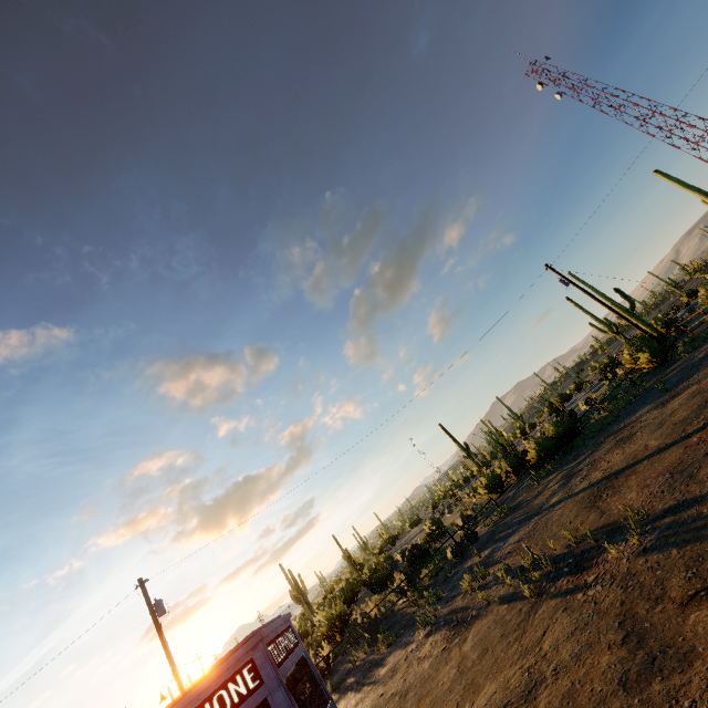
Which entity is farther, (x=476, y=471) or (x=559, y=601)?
(x=476, y=471)

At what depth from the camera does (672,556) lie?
16.5 feet

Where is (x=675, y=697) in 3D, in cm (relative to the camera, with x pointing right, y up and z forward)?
(298, -318, 328)

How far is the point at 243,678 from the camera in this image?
7.09 ft

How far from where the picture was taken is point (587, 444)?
16.4 m

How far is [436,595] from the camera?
12.4 metres

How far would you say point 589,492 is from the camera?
10.2m

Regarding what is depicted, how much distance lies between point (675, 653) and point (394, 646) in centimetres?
1039

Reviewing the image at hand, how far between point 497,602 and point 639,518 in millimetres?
3680

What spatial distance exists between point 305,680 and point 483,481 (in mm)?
23178

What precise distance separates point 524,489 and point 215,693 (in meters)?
19.3

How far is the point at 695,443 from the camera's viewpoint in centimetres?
773

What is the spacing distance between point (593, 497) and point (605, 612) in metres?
5.41

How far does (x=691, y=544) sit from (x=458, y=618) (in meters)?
6.45

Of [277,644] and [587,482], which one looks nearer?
[277,644]

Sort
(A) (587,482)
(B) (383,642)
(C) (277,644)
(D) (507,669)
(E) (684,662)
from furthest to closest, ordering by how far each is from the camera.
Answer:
(B) (383,642) > (A) (587,482) > (D) (507,669) > (E) (684,662) > (C) (277,644)

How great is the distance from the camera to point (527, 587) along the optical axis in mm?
7109

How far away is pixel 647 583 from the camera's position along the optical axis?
16.2 ft

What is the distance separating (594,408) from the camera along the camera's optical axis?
2184cm

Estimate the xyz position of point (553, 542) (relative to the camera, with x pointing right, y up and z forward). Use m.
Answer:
(4.79, -4.52, 8.48)

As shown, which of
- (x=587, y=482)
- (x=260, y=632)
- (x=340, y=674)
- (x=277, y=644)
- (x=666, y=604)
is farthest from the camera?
(x=340, y=674)

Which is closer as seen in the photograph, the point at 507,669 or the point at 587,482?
the point at 507,669

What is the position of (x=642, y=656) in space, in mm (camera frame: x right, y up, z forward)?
(3215, -3375, 3949)
